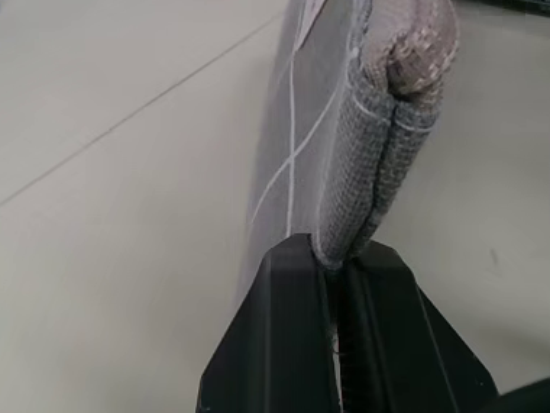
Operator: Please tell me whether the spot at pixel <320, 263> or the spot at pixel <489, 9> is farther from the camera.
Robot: spot at pixel <489, 9>
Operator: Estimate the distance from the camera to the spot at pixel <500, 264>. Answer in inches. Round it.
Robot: 6
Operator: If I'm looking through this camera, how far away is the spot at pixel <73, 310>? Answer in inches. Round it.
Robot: 8
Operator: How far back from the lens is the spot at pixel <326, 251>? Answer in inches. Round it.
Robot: 3
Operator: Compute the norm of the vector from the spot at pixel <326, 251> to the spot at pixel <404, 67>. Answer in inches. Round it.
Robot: 1
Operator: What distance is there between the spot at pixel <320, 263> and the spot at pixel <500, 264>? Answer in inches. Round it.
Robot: 4
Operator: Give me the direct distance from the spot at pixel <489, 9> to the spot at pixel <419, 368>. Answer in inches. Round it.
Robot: 9
